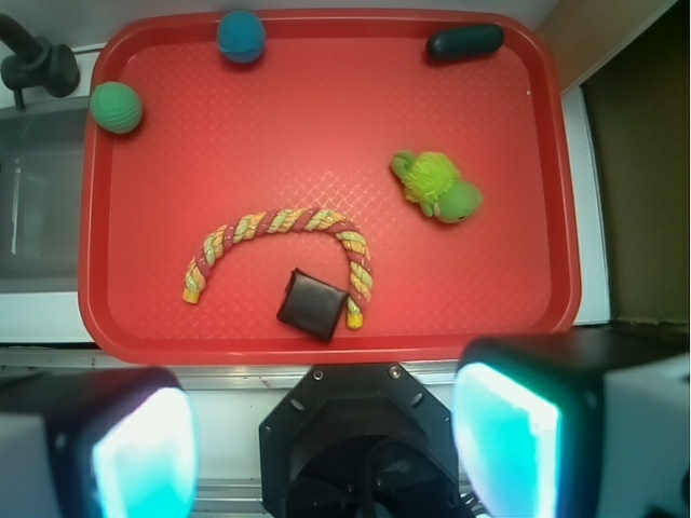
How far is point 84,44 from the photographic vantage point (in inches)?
11.99

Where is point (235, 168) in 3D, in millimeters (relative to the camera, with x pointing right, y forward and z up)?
(-78, 300, 81)

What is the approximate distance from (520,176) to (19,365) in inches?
18.43

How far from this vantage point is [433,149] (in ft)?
1.00

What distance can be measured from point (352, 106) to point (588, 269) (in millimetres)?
253

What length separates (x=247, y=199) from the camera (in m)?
0.30

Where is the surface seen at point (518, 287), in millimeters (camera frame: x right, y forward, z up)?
(161, 297, -20)

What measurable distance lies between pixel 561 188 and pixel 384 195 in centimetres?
15.2

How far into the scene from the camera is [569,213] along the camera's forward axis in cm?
29.2

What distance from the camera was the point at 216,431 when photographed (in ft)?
0.93

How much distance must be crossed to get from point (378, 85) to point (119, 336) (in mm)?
304

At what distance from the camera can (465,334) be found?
0.29 meters

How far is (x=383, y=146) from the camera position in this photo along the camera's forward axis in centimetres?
30.4

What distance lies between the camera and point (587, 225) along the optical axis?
0.31 meters

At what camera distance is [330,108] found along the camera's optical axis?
30.6 centimetres

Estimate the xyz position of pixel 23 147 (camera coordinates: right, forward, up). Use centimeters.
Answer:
(-28.9, 31.1, 11.1)

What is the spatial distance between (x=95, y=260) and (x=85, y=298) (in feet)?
0.10

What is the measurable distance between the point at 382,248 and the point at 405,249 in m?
0.02
